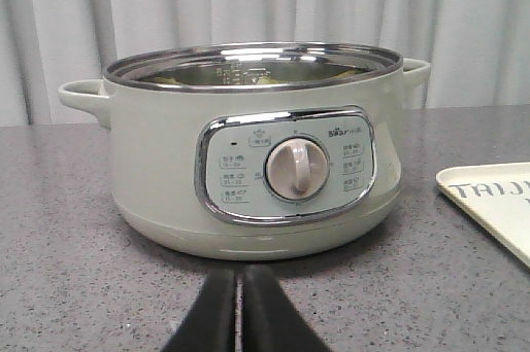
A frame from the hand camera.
**Question:** With respect to the gripper, is the tray at (x=522, y=201) located on the left or on the right?
**Answer:** right

**Question:** Moving forward 10in along where it's aimed, does the hand stay short of the tray at (x=522, y=201)? Yes or no?
**Answer:** Yes.

